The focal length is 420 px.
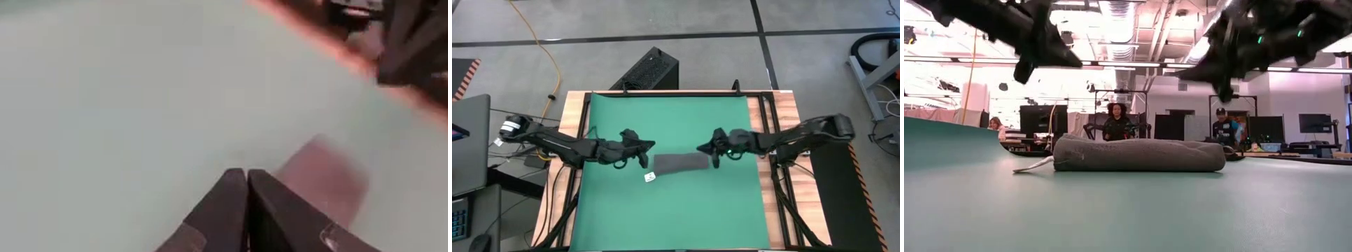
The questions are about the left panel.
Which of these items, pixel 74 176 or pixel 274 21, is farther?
pixel 274 21

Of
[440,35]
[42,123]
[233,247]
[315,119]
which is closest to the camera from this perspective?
[233,247]

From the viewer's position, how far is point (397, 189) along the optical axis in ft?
1.476

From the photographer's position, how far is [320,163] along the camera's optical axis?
438 mm

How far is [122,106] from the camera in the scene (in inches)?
15.69

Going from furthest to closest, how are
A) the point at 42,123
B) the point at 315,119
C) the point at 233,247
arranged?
1. the point at 315,119
2. the point at 42,123
3. the point at 233,247

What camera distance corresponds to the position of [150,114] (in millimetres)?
404

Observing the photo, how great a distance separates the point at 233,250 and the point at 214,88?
408 millimetres

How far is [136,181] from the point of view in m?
0.344

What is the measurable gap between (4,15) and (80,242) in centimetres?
27.6

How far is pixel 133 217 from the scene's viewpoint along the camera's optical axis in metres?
0.320

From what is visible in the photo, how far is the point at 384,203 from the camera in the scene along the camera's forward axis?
16.87 inches

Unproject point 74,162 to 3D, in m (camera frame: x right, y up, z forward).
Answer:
(-0.121, -0.029, 0.335)

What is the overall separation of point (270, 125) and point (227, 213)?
381mm

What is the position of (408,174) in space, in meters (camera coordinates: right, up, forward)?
(0.206, -0.053, 0.477)

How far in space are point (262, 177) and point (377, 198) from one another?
0.365 meters

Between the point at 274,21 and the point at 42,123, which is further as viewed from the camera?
the point at 274,21

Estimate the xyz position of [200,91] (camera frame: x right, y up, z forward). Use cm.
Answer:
(-2.7, 3.8, 45.7)

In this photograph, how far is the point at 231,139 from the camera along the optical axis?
0.420m

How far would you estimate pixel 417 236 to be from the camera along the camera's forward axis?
0.409 meters

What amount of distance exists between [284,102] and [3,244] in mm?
329

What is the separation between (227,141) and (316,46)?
283mm
